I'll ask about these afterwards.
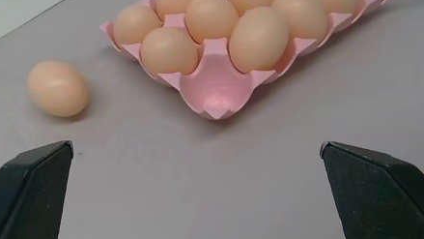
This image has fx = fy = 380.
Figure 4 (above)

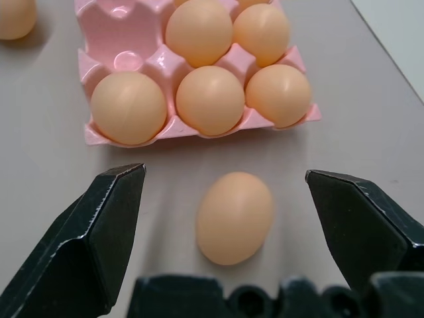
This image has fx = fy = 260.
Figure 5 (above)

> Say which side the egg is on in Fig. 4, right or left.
Left.
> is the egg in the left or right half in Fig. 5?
Left.
